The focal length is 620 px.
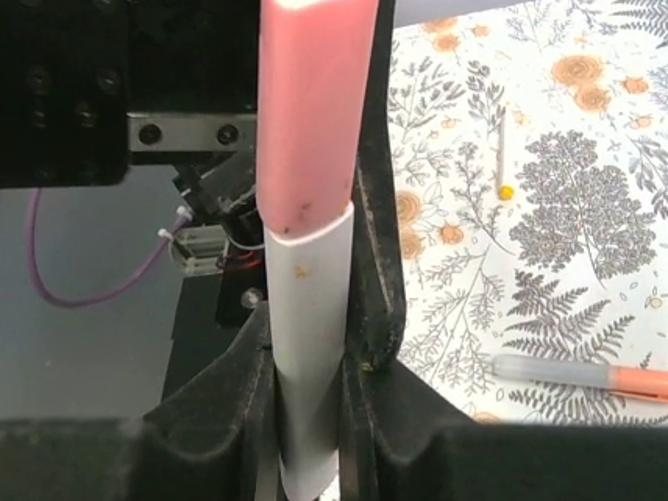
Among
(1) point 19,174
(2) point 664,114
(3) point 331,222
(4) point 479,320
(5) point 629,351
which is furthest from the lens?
(2) point 664,114

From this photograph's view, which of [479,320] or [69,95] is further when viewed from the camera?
[479,320]

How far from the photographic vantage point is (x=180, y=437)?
7.1 cm

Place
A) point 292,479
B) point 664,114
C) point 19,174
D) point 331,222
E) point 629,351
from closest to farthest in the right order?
point 331,222, point 292,479, point 19,174, point 629,351, point 664,114

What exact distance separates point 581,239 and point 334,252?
1.434ft

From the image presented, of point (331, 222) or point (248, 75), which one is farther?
point (248, 75)

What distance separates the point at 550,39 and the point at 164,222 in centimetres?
43.2

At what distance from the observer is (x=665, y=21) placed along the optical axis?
582 millimetres

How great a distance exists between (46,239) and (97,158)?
0.587m

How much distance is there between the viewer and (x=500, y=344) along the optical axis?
456mm

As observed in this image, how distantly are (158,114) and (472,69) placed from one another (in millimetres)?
526

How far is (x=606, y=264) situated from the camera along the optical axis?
18.33 inches

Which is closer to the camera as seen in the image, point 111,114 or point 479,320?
point 111,114

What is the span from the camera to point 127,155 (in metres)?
0.147

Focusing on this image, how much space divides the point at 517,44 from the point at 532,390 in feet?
1.196

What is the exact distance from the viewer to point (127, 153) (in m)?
0.147

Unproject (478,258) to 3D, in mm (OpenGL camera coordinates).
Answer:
(116, -6, -499)

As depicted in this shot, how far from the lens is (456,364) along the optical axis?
0.456 meters

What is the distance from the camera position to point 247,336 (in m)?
0.116

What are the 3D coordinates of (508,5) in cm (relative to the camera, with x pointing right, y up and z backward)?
(19.8, 27.9, -69.3)

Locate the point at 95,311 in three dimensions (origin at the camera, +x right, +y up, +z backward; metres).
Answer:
(-0.231, -0.059, -0.589)

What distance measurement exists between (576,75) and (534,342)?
0.277m

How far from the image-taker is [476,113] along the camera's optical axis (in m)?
0.586
